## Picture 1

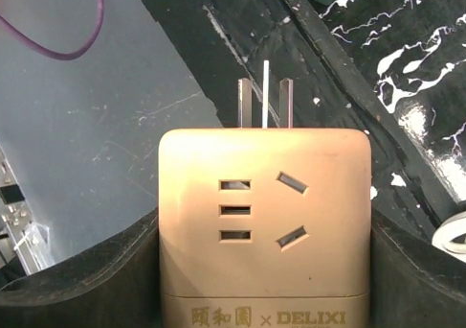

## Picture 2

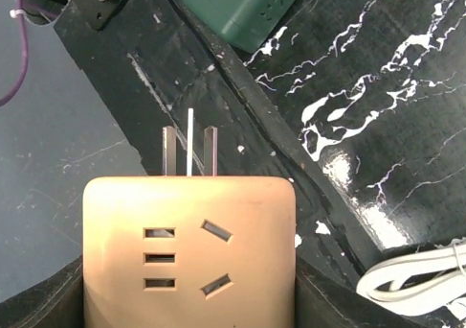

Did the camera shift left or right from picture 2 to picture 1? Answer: left
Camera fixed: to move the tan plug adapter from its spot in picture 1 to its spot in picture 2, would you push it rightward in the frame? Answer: no
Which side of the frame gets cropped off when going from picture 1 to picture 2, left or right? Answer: left
